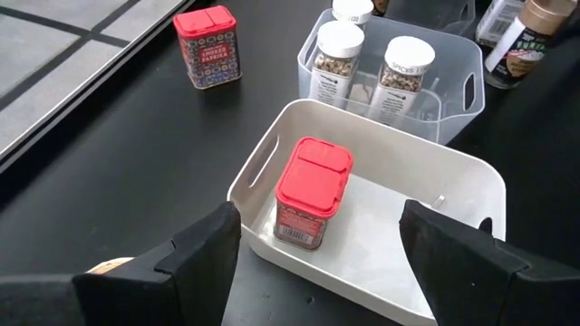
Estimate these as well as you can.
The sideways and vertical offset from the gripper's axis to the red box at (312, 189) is 4 millimeters to the right and 35 millimeters down.
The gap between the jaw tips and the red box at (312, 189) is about 107 millimeters.
